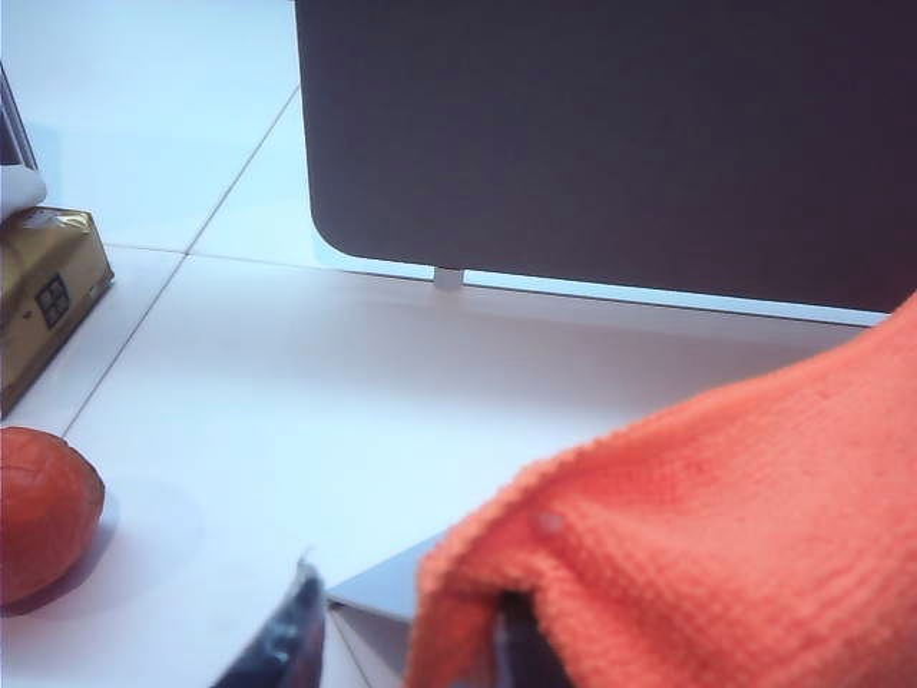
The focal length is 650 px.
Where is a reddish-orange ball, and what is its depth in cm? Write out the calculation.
Pixel: (43, 508)
Edge pixels: (53, 435), (53, 586)
Apparent size = 586 - 435 = 151 px
Physical size ~ 6.5 cm
Depth = focal length * physical size / apparent size = 650 * 6.5 / 151 = 28.0 cm
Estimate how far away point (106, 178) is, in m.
0.575
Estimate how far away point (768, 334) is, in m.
0.495
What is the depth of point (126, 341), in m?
0.423
